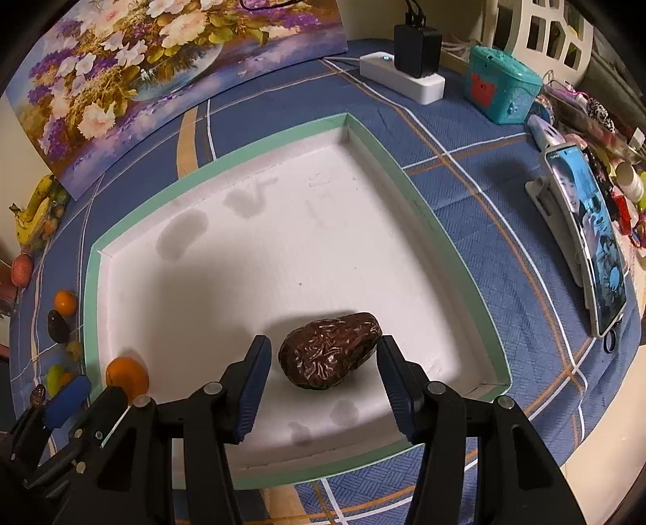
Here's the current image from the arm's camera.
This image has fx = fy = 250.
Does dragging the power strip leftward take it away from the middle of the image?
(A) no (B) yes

(A) no

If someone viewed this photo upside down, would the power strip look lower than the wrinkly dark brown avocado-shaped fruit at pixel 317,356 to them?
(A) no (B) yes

(B) yes

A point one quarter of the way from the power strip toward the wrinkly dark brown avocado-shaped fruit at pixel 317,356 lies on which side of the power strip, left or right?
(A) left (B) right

(A) left

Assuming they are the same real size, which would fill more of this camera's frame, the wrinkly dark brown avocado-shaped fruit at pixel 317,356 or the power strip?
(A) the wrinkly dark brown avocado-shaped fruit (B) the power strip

(A) the wrinkly dark brown avocado-shaped fruit

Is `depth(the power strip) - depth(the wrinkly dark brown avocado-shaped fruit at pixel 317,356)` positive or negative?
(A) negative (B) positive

(B) positive

